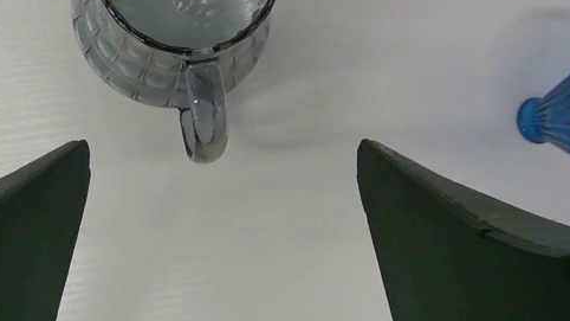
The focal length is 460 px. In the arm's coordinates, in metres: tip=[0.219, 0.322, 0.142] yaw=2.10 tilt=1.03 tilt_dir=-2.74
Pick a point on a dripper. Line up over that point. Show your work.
Dripper: pixel (565, 114)
Where the gripper would land: (194, 152)
Error right in the picture ≈ 0.212 m
Error up in the picture ≈ 0.021 m
Picture right, in the arm's axes = (cos(yaw), sin(yaw)) = (cos(2.10), sin(2.10)) = (-0.505, 0.863)
Picture up, in the arm's axes = (-sin(yaw), cos(yaw)) = (-0.863, -0.505)
Move = error right × picture right + error up × picture up = 0.212 × (-0.505, 0.863) + 0.021 × (-0.863, -0.505) = (-0.125, 0.172) m
New position = tip + move = (0.219, 0.322) + (-0.125, 0.172) = (0.094, 0.494) m
Distance to move = √((-0.125)² + 0.172²) = 0.213 m
Lined up to begin with (within 0.02 m)? 0.213 ≥ 0.02, so no
